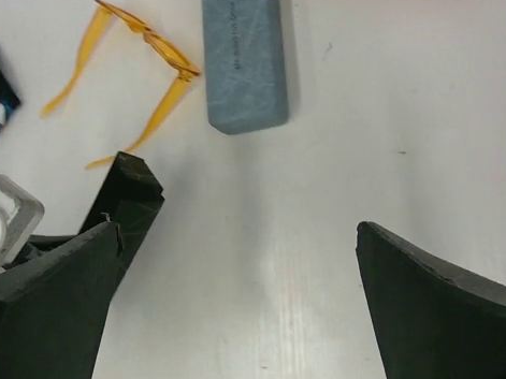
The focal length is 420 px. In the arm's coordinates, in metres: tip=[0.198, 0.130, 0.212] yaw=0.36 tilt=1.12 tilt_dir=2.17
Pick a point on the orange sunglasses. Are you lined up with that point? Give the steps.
Orange sunglasses: at (149, 37)
Going straight down, the gripper lands at: (348, 245)
Gap right in the picture ≈ -0.176 m
Gap up in the picture ≈ 0.201 m
Picture right, in the arm's axes = (cos(yaw), sin(yaw)) = (cos(0.36), sin(0.36)) = (0.936, 0.352)
Picture up, in the arm's axes = (-sin(yaw), cos(yaw)) = (-0.352, 0.936)
Move = gap right · picture right + gap up · picture up = -0.176 · (0.936, 0.352) + 0.201 · (-0.352, 0.936) = (-0.235, 0.126) m
Goal = tip + move = (0.198, 0.130) + (-0.235, 0.126) = (-0.037, 0.256) m
Length of the move = √((-0.235)² + 0.126²) = 0.267 m
Lined up (within 0.02 m)? 0.267 ≥ 0.02, so no
